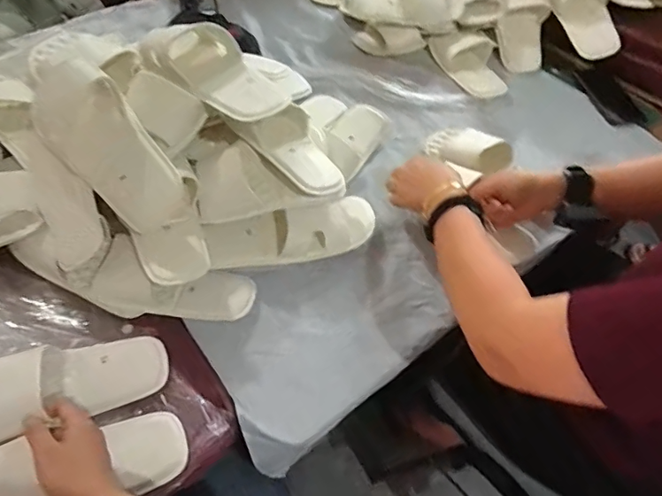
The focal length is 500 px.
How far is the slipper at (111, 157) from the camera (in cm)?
62.6
